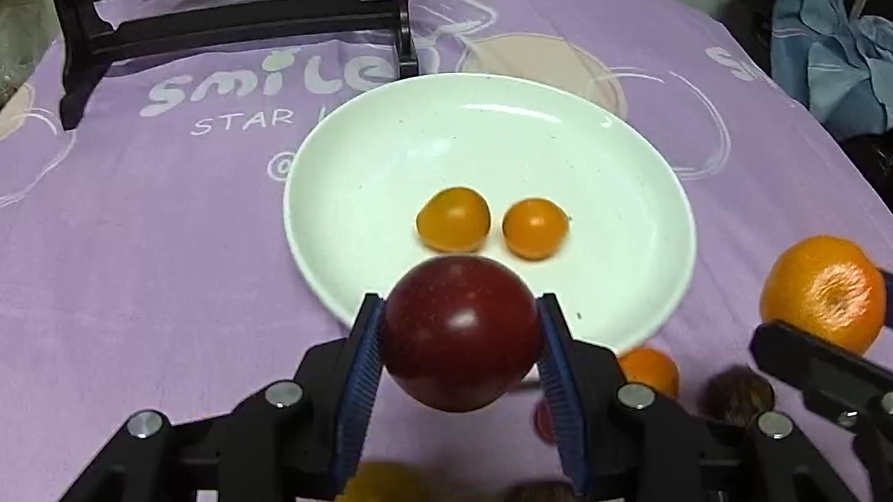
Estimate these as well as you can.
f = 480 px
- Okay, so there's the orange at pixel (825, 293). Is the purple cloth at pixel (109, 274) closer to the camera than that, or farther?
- farther
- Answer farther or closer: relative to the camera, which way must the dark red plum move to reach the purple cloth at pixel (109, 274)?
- farther
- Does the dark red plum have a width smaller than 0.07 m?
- yep
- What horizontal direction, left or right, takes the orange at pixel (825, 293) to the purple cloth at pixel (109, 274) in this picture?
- left
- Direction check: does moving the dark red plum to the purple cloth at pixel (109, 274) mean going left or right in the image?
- left
